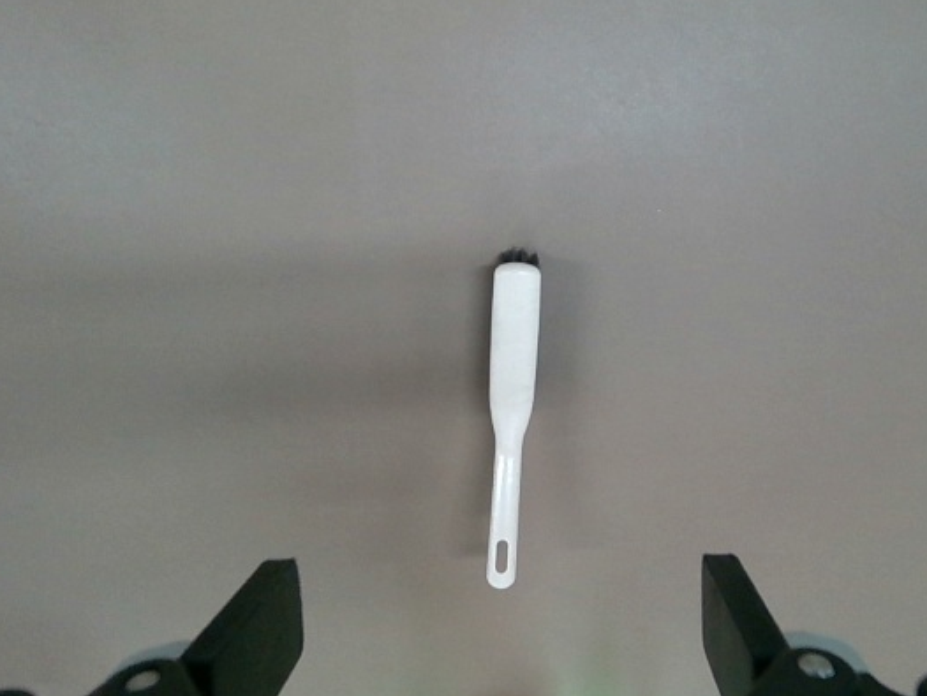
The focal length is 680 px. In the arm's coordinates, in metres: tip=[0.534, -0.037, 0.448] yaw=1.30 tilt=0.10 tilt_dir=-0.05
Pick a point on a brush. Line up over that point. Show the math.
Brush: at (517, 281)
Going straight down, the gripper lands at: (517, 287)
Error right in the picture ~ 0.001 m
Error up in the picture ~ 0.005 m
Picture right, in the arm's axes = (cos(yaw), sin(yaw)) = (cos(1.30), sin(1.30)) = (0.267, 0.964)
Picture up, in the arm's axes = (-sin(yaw), cos(yaw)) = (-0.964, 0.267)
Move = error right * picture right + error up * picture up = 0.001 * (0.267, 0.964) + 0.005 * (-0.964, 0.267) = (-0.005, 0.002) m
New position = tip + move = (0.534, -0.037) + (-0.005, 0.002) = (0.529, -0.035) m
Length of the move = sqrt((-0.005)**2 + 0.002**2) = 0.005 m
Already lined up (within 0.02 m)? 0.005 < 0.02, so yes
